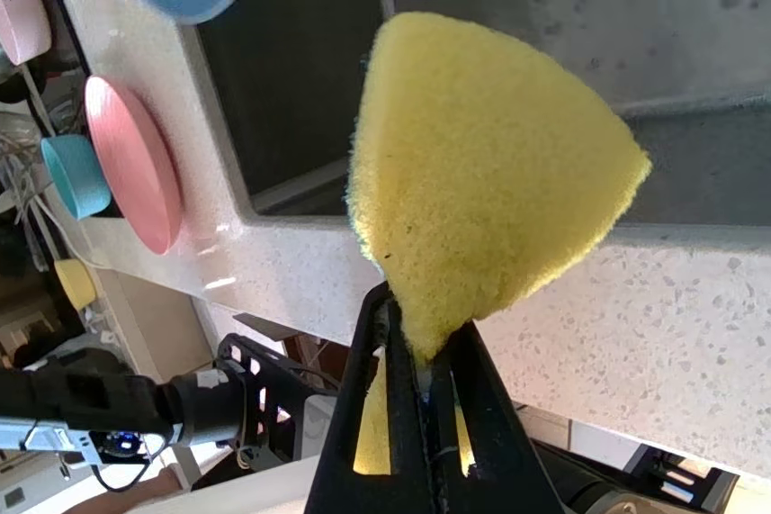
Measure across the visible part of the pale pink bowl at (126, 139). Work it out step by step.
Real size ≈ 19.1 cm
Edges: (104, 78), (168, 248)
Apparent size = √((168 - 104)² + (248 - 78)²) = 182 px
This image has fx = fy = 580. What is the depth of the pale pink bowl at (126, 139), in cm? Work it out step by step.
Distance from the camera = focal length × real size / apparent size = 580 × 19.1 / 182 = 60.9 cm
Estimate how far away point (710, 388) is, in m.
0.239
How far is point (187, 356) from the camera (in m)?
1.593
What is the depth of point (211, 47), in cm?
50.8
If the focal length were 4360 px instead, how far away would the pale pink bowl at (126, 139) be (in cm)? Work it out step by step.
Distance from the camera = focal length × real size / apparent size = 4360 × 19.1 / 182 = 457.6 cm
